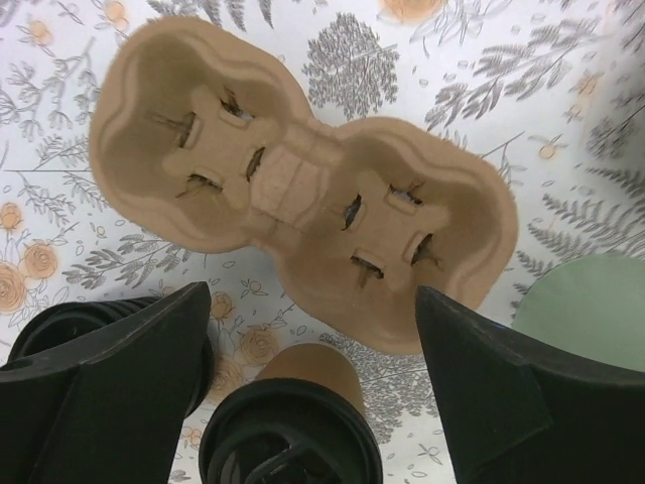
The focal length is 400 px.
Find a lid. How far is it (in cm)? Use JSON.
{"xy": [280, 431], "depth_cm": 16.9}
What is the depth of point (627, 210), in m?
0.236
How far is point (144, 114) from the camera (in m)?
0.206
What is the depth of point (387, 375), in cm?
27.0
